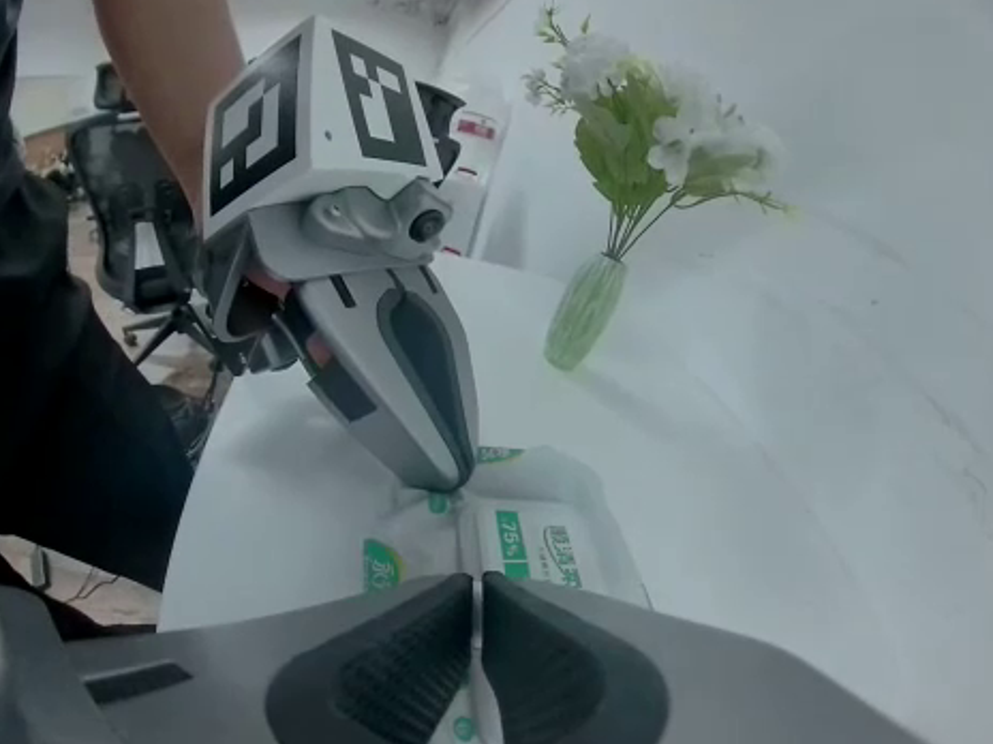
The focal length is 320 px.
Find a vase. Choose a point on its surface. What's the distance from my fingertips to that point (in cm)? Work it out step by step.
Where the fingertips would meet: pixel (454, 563), depth ~ 10.7 cm
Vase: pixel (587, 306), depth ~ 32.3 cm
Ahead = object depth - fingertip depth = 32.3 - 10.7 = 21.6 cm
Right of the fingertips ~ 12.6 cm
Down from the fingertips ~ -16.4 cm
Total distance = sqrt(ahead**2 + right**2 + down**2) = sqrt(21.6**2 + 12.6**2 + (-16.4)**2) = 29.9 cm
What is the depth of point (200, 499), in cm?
15.1
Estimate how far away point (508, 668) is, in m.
0.08
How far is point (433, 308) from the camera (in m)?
0.16
